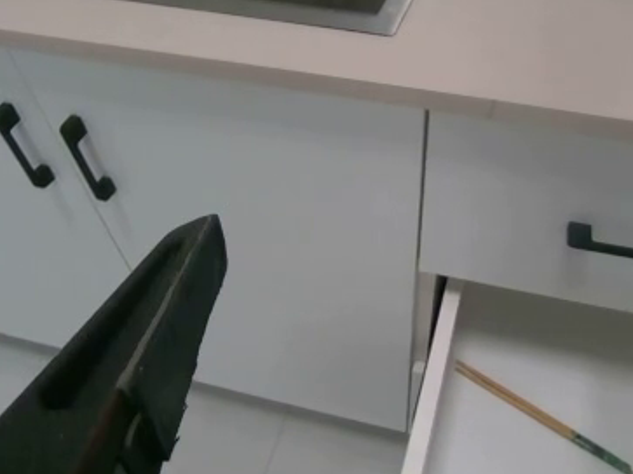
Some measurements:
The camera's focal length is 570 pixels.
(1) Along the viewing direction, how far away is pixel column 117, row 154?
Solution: Close to 595 millimetres.
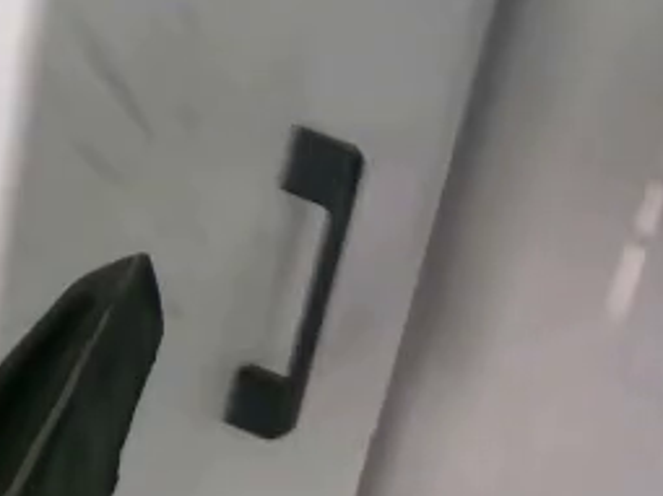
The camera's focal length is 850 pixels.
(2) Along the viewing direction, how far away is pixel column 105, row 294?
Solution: Close to 115 millimetres.
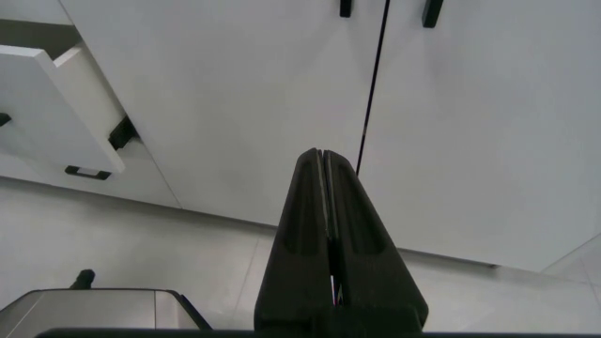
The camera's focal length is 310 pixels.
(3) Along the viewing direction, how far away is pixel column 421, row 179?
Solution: Close to 485 millimetres.
